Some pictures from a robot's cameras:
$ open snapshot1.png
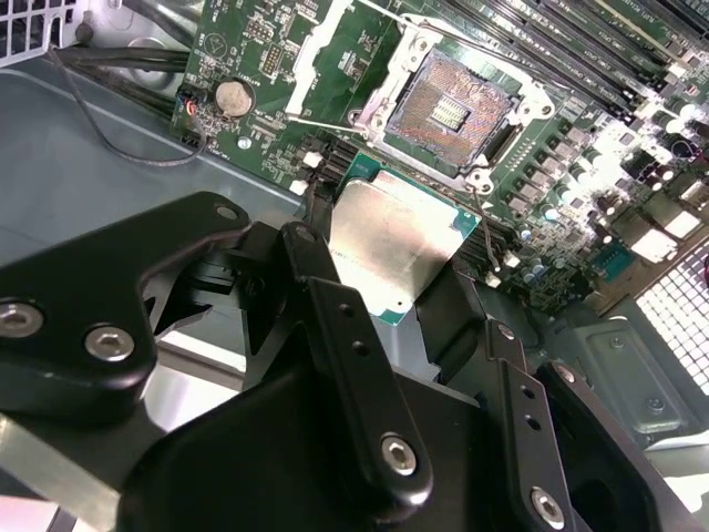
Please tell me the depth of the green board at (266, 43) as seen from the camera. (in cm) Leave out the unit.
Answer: 23.4
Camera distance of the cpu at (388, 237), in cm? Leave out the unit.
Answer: 15.0
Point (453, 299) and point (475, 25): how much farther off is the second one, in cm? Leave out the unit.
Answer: 8.3
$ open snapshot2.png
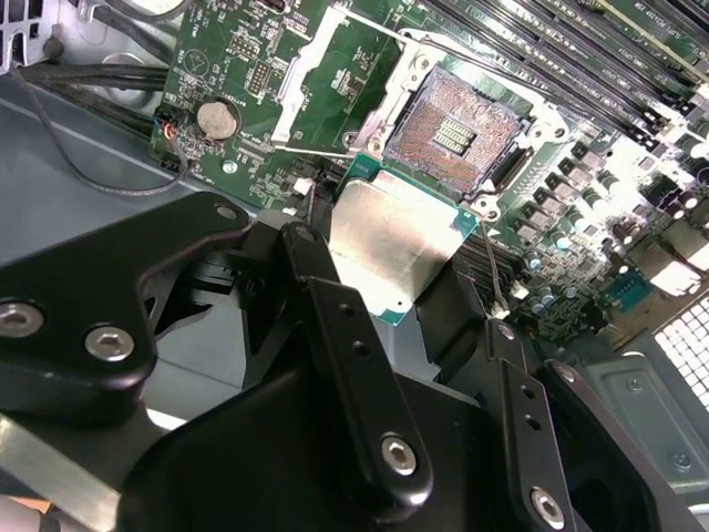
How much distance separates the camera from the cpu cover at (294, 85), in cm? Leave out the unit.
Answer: 21.9
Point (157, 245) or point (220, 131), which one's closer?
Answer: point (157, 245)
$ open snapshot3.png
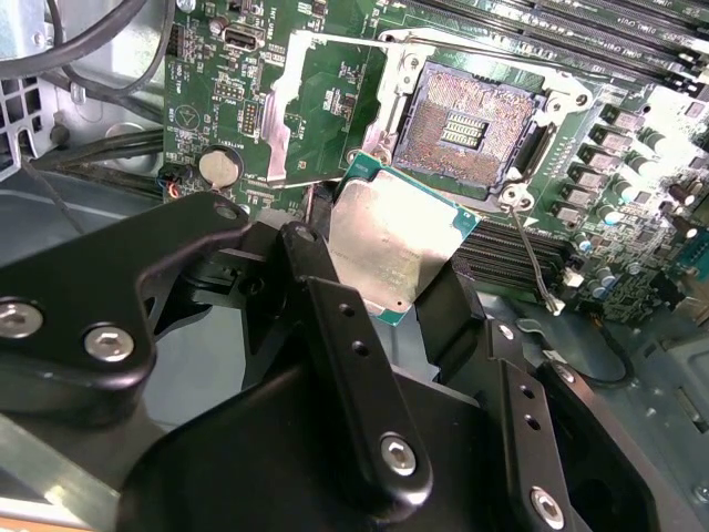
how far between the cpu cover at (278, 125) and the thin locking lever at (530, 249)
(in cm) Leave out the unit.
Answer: 15.2
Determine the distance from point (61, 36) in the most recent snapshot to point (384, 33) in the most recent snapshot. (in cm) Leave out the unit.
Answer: 15.2
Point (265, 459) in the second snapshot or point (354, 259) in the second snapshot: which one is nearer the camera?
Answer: point (265, 459) in the second snapshot
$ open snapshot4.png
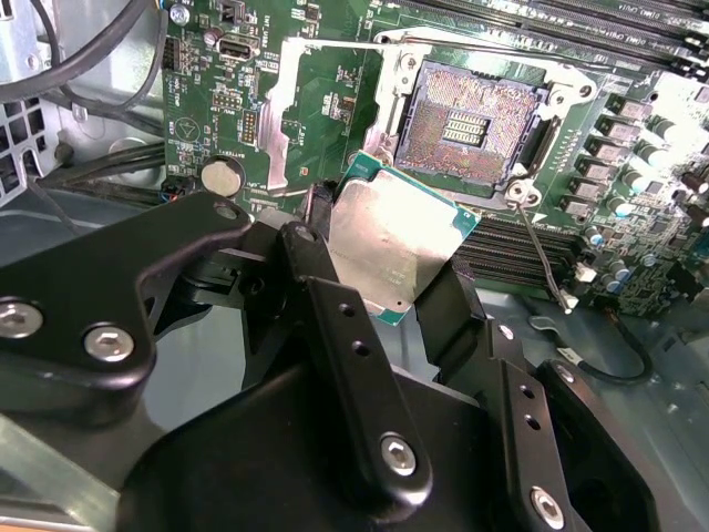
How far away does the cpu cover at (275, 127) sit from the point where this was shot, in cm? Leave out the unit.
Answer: 21.2
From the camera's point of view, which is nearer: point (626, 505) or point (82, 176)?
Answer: point (626, 505)
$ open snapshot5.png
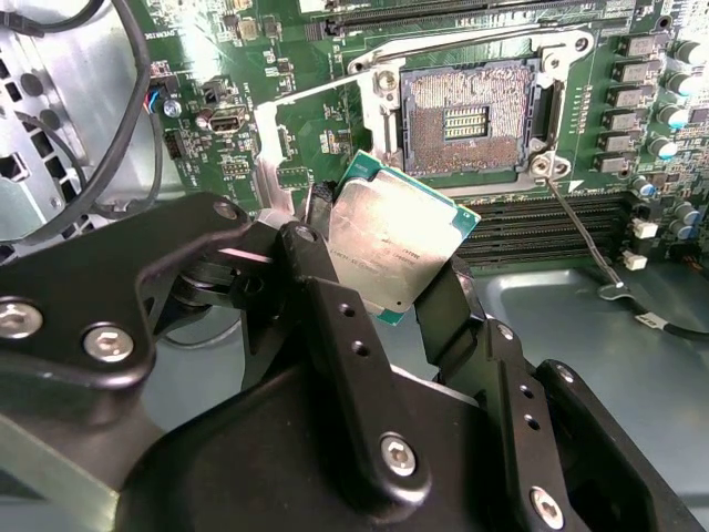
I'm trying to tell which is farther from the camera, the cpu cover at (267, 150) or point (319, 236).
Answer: cpu cover at (267, 150)
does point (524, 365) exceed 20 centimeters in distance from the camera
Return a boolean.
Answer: False
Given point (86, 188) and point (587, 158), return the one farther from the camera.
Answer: point (587, 158)
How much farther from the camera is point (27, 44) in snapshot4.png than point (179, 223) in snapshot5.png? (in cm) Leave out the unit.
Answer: 9.6
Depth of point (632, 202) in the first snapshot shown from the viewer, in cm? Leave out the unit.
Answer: 28.0
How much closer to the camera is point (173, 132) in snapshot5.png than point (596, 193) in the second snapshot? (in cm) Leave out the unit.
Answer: 3.8
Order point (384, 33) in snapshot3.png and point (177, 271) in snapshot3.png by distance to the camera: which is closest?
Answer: point (177, 271) in snapshot3.png
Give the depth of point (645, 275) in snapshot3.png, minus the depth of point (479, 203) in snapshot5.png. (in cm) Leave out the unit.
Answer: 3.4
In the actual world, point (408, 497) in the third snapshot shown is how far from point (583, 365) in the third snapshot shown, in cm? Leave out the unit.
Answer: 21.9
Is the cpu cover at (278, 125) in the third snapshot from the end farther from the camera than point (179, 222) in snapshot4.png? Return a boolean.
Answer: True
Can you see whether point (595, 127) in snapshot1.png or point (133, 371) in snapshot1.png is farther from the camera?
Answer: point (595, 127) in snapshot1.png
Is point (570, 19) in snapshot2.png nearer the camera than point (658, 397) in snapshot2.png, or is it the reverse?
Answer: point (570, 19) in snapshot2.png
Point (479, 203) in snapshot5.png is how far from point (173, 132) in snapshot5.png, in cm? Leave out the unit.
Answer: 15.4
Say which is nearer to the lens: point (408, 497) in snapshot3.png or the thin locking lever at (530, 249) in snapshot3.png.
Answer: point (408, 497) in snapshot3.png
